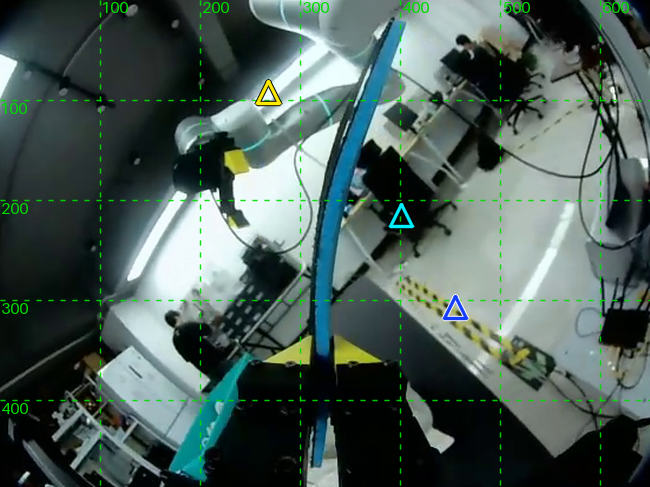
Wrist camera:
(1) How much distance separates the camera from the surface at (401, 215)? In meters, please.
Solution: Approx. 2.50 m.
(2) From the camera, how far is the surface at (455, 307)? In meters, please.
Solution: Approx. 1.39 m.
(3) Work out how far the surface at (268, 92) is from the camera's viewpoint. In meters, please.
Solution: Approx. 2.58 m.
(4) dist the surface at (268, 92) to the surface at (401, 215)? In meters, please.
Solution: Approx. 2.14 m.
